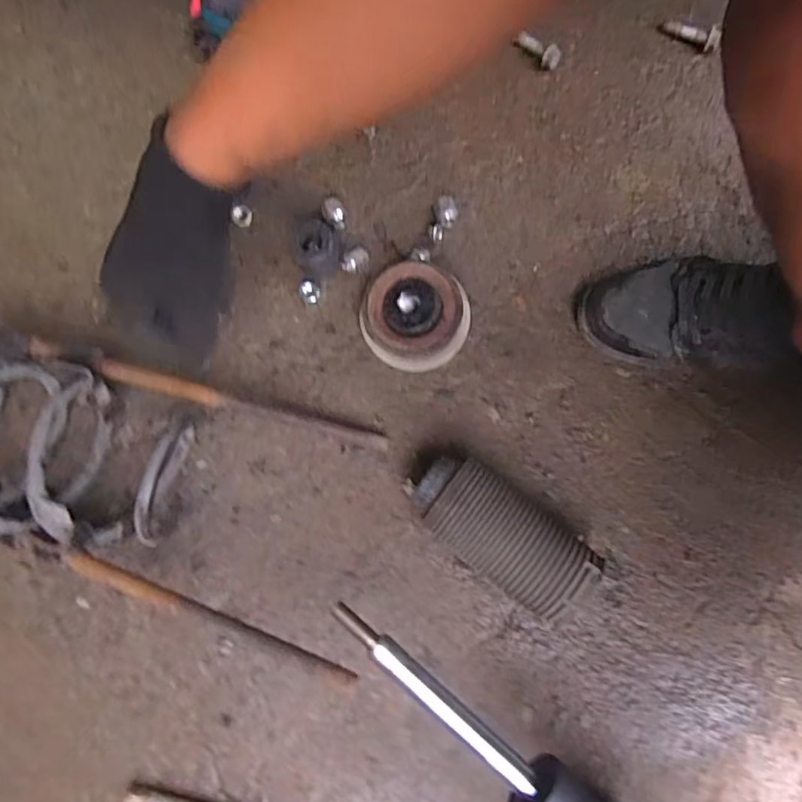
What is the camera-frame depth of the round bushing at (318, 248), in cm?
55.1
